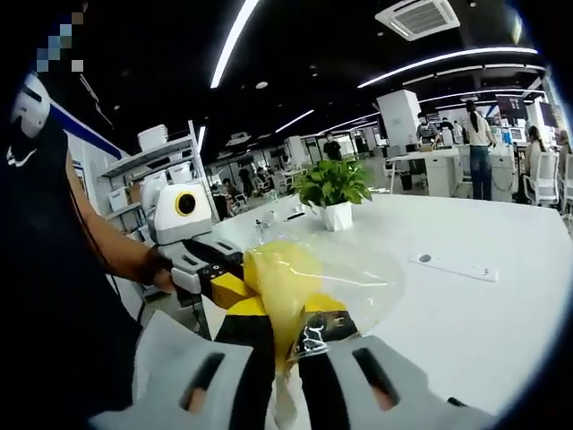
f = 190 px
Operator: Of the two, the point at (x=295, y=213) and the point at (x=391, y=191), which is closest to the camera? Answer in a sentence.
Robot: That's the point at (x=295, y=213).
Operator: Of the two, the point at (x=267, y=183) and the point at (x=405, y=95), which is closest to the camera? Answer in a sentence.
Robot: That's the point at (x=405, y=95).
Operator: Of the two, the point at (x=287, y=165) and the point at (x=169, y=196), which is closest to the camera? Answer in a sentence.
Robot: That's the point at (x=169, y=196).
